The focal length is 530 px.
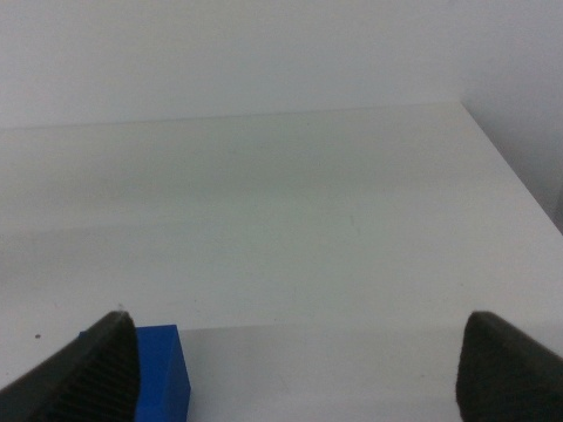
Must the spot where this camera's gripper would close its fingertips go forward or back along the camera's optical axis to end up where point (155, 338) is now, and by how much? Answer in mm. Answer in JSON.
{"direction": "forward", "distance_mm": 150}

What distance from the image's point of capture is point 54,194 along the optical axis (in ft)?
1.622

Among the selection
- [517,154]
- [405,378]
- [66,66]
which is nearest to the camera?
[405,378]

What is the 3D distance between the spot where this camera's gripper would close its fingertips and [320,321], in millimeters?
237

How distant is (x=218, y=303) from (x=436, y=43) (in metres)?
0.391

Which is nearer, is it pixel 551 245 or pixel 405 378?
pixel 405 378

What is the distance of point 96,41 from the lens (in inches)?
22.59

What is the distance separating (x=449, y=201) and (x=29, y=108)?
1.572ft

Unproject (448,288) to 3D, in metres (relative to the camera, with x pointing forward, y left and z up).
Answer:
(0.373, -0.116, -0.054)

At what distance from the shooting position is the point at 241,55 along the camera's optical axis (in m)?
0.585

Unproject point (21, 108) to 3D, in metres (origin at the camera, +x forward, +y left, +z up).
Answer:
(0.617, 0.304, 0.120)

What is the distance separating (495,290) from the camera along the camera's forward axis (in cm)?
37.0

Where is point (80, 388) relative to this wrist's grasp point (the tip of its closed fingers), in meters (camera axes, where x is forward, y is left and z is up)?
(-0.031, 0.037, 0.002)

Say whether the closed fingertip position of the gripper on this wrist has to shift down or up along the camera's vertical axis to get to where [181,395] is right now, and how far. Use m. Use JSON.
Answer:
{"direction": "down", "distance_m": 0.067}

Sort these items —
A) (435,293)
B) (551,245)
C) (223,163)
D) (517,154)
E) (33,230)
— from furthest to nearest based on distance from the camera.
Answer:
(517,154), (223,163), (33,230), (551,245), (435,293)

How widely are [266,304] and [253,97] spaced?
31.7 centimetres

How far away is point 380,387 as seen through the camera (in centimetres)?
30.9

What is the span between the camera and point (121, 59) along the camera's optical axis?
585mm

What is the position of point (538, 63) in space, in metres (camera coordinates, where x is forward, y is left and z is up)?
(0.600, -0.286, 0.164)

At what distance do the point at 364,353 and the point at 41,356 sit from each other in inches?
8.00

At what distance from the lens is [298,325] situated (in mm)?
349

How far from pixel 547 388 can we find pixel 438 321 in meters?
0.273

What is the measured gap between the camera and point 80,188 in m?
0.503

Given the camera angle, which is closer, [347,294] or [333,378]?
[333,378]

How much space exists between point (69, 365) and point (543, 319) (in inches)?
13.04

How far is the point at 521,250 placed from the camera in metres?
0.403

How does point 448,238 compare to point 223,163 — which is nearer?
point 448,238
